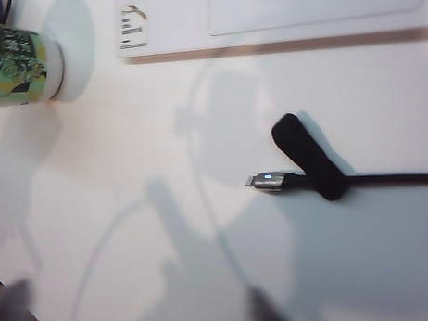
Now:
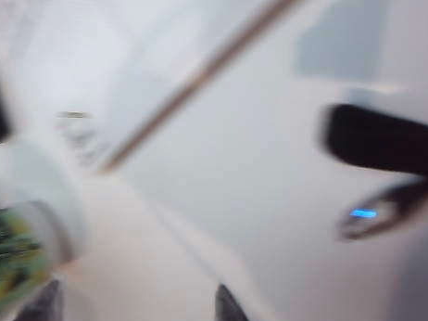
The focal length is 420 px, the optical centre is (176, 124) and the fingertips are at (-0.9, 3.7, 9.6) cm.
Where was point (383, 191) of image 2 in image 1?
[284, 172]
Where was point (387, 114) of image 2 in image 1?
[309, 133]
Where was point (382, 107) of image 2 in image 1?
[311, 128]
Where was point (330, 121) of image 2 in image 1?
[283, 119]
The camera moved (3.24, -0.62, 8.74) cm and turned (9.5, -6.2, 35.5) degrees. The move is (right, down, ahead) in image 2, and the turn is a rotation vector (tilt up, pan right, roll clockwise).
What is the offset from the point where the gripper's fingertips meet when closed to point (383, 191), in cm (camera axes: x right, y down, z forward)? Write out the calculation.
Same point in image 1: (284, 172)
Lens distortion: small
With the camera's turn undone = (284, 172) rotated by (-9.5, 6.2, -35.5) degrees = (364, 152)
Parallax in y = 152 - 191 = -39 px
Pixels from centre = 152 - 124 = 28 px
Depth = (focal length * move down - pixels from centre * move ahead) / parallax = (420 * (-0.62) - 28 * 8.74) / (-39) = (-260.4 - 244.72) / (-39) = -505.12 / (-39) = 13.0 cm
Right of the camera = (x - centre x) * depth / focal length = (383 - 176) * 13.0 / 420 = 6.4 cm
Down from the camera = (y - centre y) * depth / focal length = (191 - 124) * 13.0 / 420 = 2.1 cm
Offset = (right, down, depth) - fingertips = (6.4, 2.1, 13.0) - (-0.9, 3.7, 9.6) = (7.3, -1.6, 3.4) cm
Between the fingers? no
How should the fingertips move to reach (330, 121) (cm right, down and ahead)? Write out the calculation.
Same point in image 1: (283, 119)
Lens distortion: small, but the point shifts too little to triangulate reliably
Depth by eye ~ 12.6 cm
Right of the camera = (x - centre x) * depth / focal length = (330 - 176) * 12.6 / 420 = 4.6 cm
Down from the camera = (y - centre y) * depth / focal length = (121 - 124) * 12.6 / 420 = -0.1 cm
Offset = (right, down, depth) - fingertips = (4.6, -0.1, 12.6) - (-0.9, 3.7, 9.6) = (5.5, -3.8, 3.0) cm
Between the fingers? no
